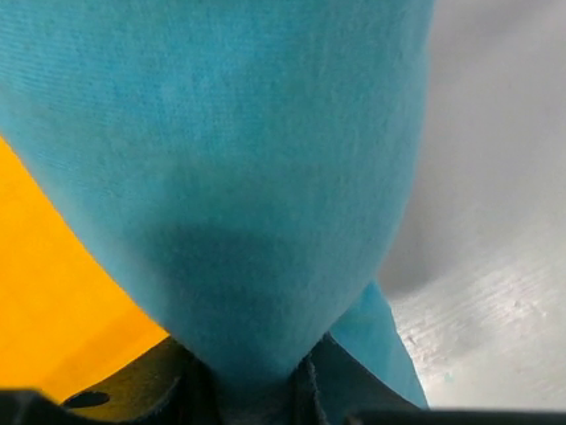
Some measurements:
distance camera pixel [134, 158]
roughly 7.7 centimeters
How big is the depth gap between pixel [414, 315] and pixel [246, 127]?
roughly 21.9 centimeters
Determine whether pixel [540, 49] is positioned farther from the camera than pixel [57, 78]. Reply YES or NO.
YES
Where along the depth axis is pixel [109, 69], counting from the camera?
roughly 7.1 centimeters
